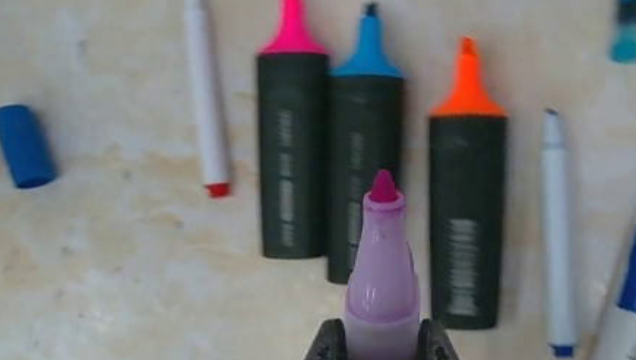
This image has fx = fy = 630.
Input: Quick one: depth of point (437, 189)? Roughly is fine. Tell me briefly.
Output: Somewhere near 214 mm.
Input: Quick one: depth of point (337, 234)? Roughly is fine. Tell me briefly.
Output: Somewhere near 225 mm.
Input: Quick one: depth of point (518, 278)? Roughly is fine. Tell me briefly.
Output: Somewhere near 216 mm.
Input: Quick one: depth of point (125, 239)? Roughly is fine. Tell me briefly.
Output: Somewhere near 265 mm.
